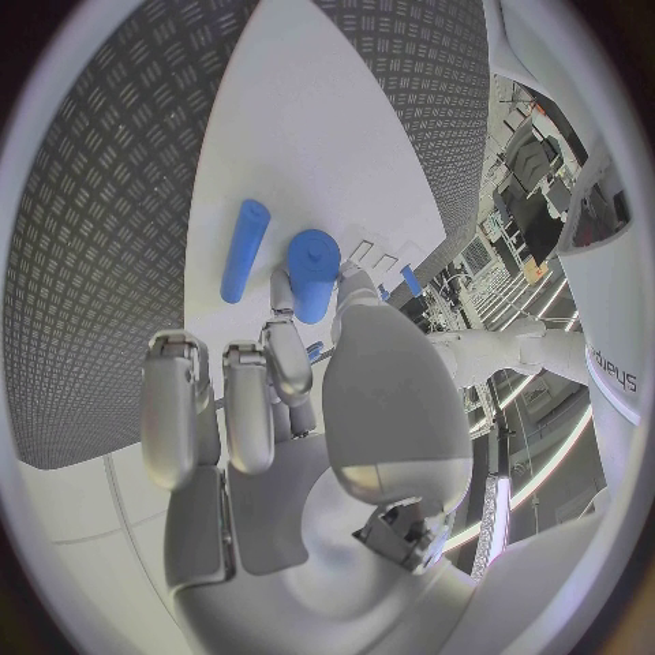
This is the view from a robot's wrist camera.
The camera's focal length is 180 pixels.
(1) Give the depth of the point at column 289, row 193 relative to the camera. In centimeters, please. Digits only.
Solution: 8.8
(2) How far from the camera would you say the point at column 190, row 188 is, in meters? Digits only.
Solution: 0.060
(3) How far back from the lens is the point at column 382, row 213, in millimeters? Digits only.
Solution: 142
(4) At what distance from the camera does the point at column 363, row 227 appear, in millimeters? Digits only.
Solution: 143
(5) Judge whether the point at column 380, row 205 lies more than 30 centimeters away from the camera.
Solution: No
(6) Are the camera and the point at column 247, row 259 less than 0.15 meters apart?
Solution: Yes
